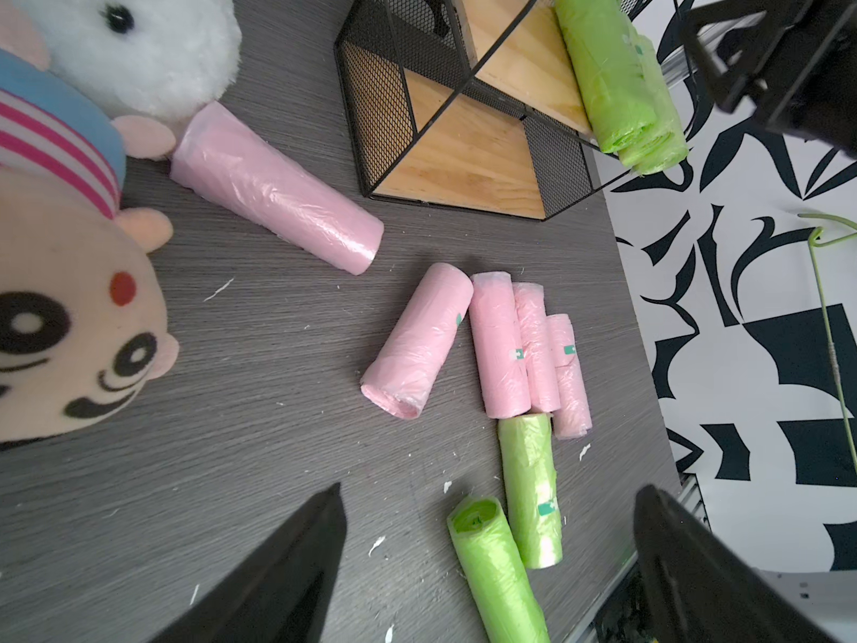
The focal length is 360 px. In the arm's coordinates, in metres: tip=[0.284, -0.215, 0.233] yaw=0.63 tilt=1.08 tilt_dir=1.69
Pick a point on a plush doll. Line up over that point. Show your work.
Plush doll: pixel (64, 338)
Where the gripper would land: (264, 491)
Error right in the picture ≈ -0.102 m
Error up in the picture ≈ 0.055 m
Picture right, in the arm's axes = (cos(yaw), sin(yaw)) = (cos(0.63), sin(0.63)) = (0.808, 0.589)
Picture up, in the arm's axes = (-sin(yaw), cos(yaw)) = (-0.589, 0.808)
Move = error right × picture right + error up × picture up = -0.102 × (0.808, 0.589) + 0.055 × (-0.589, 0.808) = (-0.115, -0.016) m
Target = tip + move = (0.284, -0.215) + (-0.115, -0.016) = (0.169, -0.231) m
Distance to move = √((-0.115)² + (-0.016)²) = 0.116 m
Lined up to begin with (within 0.02 m)? 0.116 ≥ 0.02, so no
